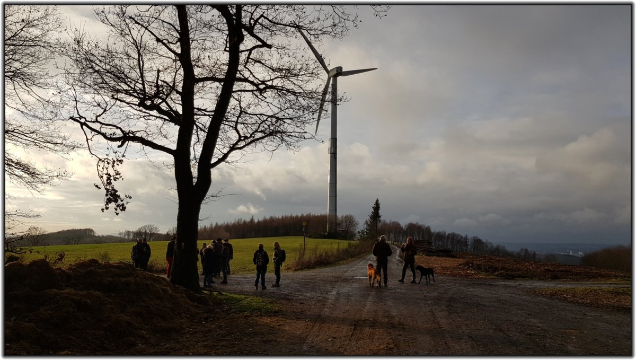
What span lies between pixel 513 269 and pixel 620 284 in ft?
21.4

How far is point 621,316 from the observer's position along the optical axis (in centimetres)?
1128

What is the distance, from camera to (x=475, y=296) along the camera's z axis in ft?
46.3

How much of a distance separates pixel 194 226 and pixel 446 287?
10676 mm

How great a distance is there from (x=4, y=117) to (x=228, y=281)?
10.9 meters

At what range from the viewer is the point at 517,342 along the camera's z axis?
25.6ft

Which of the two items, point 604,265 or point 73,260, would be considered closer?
point 73,260

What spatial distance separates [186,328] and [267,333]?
184 cm

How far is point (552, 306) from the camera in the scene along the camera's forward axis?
12625 mm

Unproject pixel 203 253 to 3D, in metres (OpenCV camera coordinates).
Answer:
(-5.25, 3.35, 18.33)

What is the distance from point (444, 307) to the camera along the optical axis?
37.7ft

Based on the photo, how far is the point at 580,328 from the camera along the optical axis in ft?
30.5

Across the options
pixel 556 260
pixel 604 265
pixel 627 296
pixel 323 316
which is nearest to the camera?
pixel 323 316

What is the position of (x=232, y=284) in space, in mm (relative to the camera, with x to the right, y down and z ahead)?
(-3636, 4463, 17125)

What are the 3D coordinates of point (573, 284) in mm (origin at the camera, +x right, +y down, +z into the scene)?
(12599, 5181, 19781)

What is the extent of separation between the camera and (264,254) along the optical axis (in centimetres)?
1532

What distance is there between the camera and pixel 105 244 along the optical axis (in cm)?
7894

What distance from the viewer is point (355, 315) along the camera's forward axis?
10.1m

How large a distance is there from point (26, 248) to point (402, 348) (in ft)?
39.0

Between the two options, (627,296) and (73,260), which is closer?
(627,296)

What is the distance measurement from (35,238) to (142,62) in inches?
272

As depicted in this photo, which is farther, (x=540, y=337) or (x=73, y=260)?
(x=73, y=260)

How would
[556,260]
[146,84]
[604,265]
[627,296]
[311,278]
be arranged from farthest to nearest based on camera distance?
[556,260] → [604,265] → [311,278] → [627,296] → [146,84]
